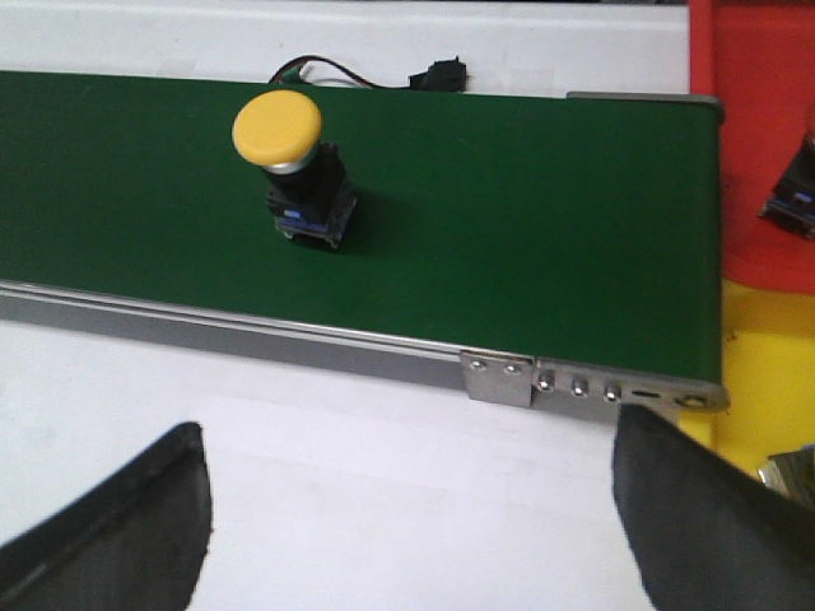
[request] Compute the depth of the red tray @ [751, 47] in camera coordinates. Report lengths in centimeters. Round it. Say it as you would aloud.
[reply] forty-two centimetres
[request] How much further along its pointing direction must the tool tip go to reach the level of the yellow button? Report lengths in centimeters. Round it. Say it as you would aloud.
[reply] seventeen centimetres
[request] Side offset from my fingertips to the yellow button? Report lengths in centimeters. Round it. Say it as you would aloud.
[reply] left by six centimetres
[request] Identify whether the end effector should move up or down in the wrist image to point at the yellow button.
[reply] up
[request] Quick one: lateral offset from the jaws to the red tray? Report lengths in centimeters. Round it. Say it as you would aloud.
[reply] right by twenty-two centimetres
